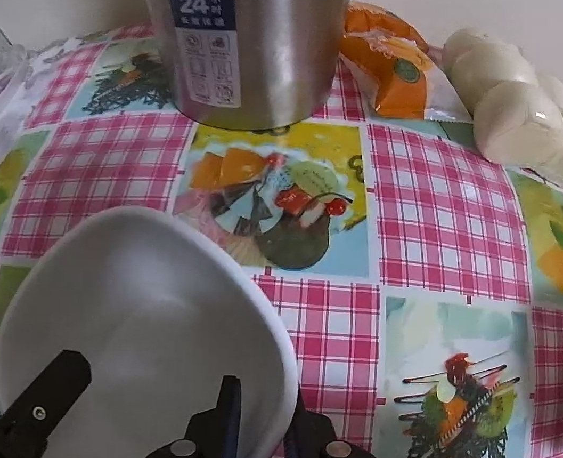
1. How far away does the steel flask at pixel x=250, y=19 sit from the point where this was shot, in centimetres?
14.3 centimetres
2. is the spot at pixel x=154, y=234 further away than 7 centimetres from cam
Yes
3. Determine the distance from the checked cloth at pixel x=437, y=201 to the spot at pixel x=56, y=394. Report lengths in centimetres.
22.9 centimetres
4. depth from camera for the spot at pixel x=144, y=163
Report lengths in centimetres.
19.8 centimetres
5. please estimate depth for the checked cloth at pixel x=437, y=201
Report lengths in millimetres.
199 millimetres
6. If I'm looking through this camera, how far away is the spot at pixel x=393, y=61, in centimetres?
20.4 centimetres
